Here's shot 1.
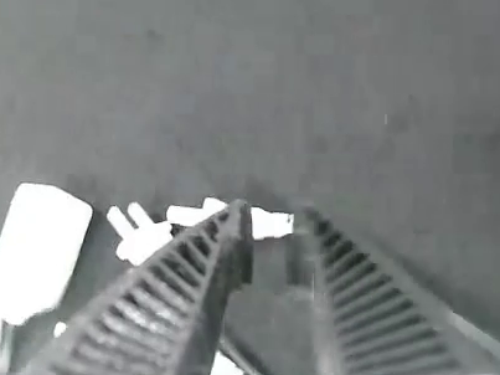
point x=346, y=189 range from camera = 8.3 in.
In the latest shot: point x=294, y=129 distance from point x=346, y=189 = 1.3 in.
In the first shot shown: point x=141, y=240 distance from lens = 9.6 in.
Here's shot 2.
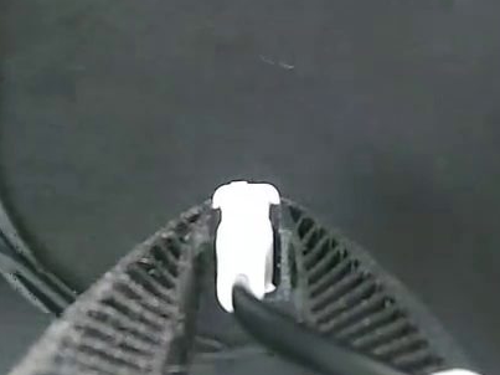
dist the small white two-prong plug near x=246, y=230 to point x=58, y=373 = 1.9 in.
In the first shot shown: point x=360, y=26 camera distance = 8.7 in.
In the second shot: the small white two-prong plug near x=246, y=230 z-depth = 4.9 in.
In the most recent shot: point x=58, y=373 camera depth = 3.4 in.
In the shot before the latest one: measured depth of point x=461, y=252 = 7.4 in.
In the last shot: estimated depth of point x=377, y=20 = 9.1 in.
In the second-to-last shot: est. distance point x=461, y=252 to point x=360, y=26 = 3.8 in.
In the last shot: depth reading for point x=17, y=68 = 8.4 in.
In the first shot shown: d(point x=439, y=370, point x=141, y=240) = 6.9 in.
